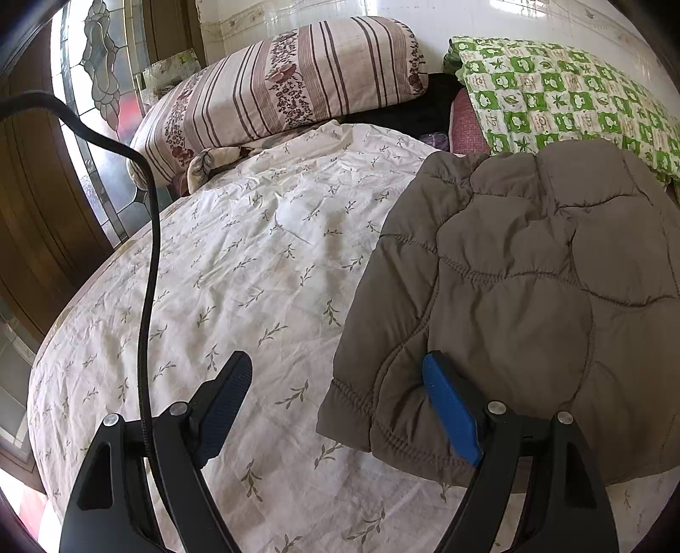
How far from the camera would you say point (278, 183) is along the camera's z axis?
1.324ft

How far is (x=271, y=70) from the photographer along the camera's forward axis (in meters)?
0.374

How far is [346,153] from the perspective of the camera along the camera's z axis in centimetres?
44.3

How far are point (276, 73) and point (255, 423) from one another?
0.543m

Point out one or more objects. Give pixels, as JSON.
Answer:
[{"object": "black cable", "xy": [154, 264]}, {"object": "grey-brown quilted padded jacket", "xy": [523, 298]}]

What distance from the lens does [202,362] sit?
0.186 metres

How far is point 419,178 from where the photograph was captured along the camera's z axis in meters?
0.211

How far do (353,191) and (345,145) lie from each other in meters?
0.163

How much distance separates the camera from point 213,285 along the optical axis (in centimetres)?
25.3

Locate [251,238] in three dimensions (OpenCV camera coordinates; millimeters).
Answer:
(-107, -57, 308)

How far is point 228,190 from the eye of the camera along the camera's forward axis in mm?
409

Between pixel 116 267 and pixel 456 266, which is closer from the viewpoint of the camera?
pixel 456 266

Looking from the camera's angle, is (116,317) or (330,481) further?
(116,317)

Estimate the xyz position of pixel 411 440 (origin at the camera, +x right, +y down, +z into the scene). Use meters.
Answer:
(0.032, 0.069, 0.097)

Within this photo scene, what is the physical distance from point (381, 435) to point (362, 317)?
61 millimetres

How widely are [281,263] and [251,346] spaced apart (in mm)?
100

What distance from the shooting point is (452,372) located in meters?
0.093

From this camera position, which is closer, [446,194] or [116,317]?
[446,194]
